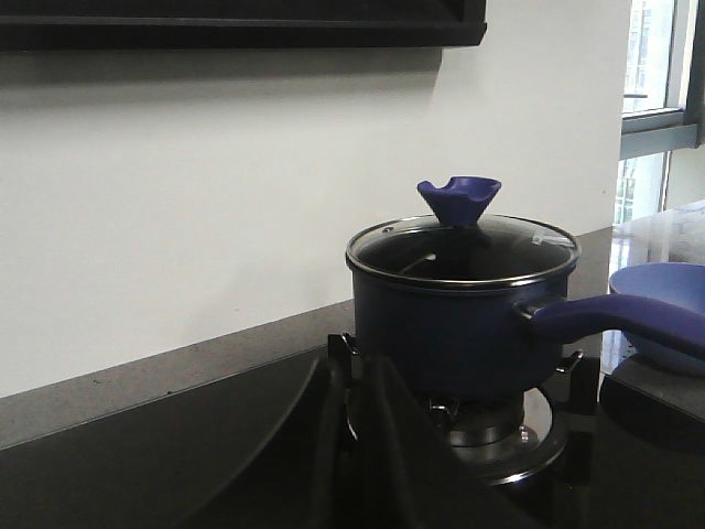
- i need the depth for point x=566, y=364
- 41.1 centimetres
- Determine whether point x=117, y=101 is located at a distance greater than 80 centimetres from the camera.
- no
- From the camera's point of view, how much farther is point x=240, y=312 than point x=538, y=482?
- 24.5 centimetres
- Depth of point x=407, y=166 from the viewer?
- 69.0 centimetres
- Which is further into the scene, point x=522, y=331 or point x=535, y=135?
- point x=535, y=135
- Based on this photo, what's the distance between point x=566, y=364 and point x=407, y=166?
- 34.8 centimetres
